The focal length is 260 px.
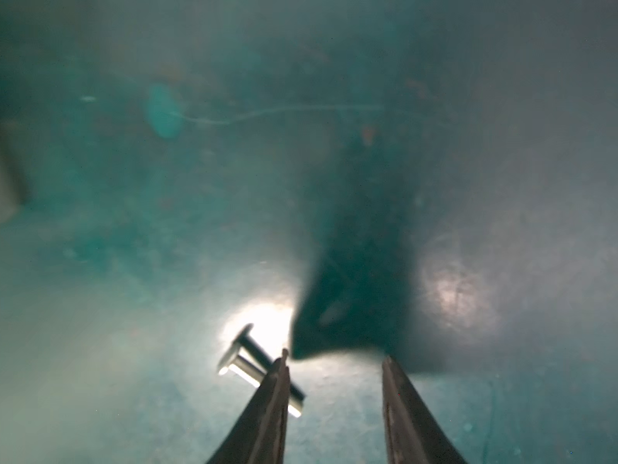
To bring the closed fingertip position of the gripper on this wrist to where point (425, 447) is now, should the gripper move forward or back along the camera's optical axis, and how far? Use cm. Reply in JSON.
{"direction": "back", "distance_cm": 3.9}

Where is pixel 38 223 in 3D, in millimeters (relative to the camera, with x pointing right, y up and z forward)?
(-103, 3, 110)

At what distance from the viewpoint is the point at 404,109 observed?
0.247ft

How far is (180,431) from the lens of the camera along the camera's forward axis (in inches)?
5.07

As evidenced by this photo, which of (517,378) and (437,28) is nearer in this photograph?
(437,28)

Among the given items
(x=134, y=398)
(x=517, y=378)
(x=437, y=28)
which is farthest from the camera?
(x=134, y=398)

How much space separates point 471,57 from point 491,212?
1.70 inches

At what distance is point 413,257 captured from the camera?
87mm

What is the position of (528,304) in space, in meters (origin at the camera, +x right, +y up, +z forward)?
(0.076, -0.024, 0.084)

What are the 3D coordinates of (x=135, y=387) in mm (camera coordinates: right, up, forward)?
(-76, -65, 126)

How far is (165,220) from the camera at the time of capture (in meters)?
0.10

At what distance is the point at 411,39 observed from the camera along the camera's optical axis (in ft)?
0.23

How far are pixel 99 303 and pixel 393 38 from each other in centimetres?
14.2

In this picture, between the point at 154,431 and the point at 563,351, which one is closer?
the point at 563,351

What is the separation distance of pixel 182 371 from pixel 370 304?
3.36 inches

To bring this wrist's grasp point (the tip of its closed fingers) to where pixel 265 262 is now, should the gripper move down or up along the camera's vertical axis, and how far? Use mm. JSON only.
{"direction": "up", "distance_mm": 37}

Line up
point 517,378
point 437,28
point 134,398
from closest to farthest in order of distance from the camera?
point 437,28
point 517,378
point 134,398

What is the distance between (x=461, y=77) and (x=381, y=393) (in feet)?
0.36

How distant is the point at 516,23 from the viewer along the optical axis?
0.210 feet

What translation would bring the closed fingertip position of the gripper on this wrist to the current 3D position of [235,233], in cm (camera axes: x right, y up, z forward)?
(-3.4, 4.7, 0.1)

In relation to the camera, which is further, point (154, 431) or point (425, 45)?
point (154, 431)

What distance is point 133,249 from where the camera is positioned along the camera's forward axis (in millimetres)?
106

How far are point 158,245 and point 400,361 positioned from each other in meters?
0.10

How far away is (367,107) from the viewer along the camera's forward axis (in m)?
0.08

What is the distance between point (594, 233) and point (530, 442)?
82mm

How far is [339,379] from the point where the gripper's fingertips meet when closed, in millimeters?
14

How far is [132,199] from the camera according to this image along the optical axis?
0.10 meters
